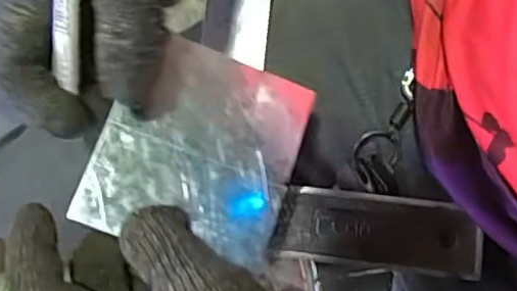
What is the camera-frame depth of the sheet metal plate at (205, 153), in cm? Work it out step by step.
Opposite edges: (181, 36), (114, 236)
True span across the line of sight ≈ 11.0 cm
Apparent span = √((181 − 114)² + (236 − 36)²) = 211 px
Focal length ≈ 610 px
Depth = focal length × true span ÷ apparent span = 610 × 11.0 ÷ 211 = 31.8 cm
